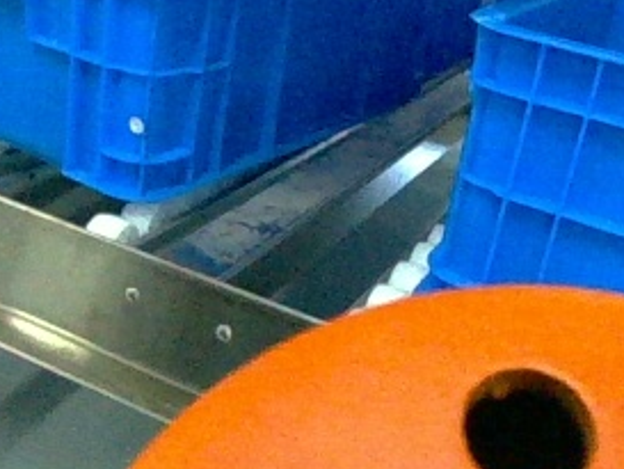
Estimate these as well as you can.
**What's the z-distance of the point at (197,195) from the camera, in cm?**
61.8

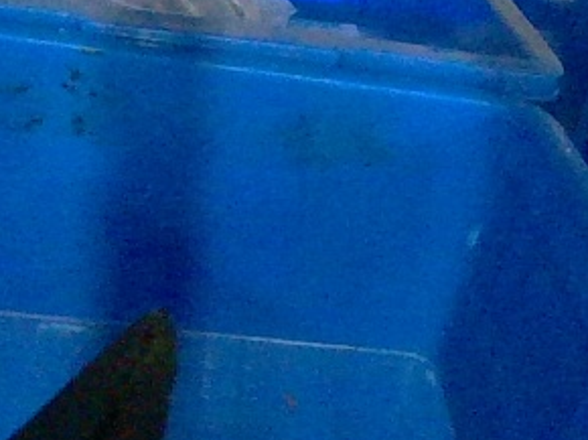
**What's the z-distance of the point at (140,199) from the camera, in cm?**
39.0

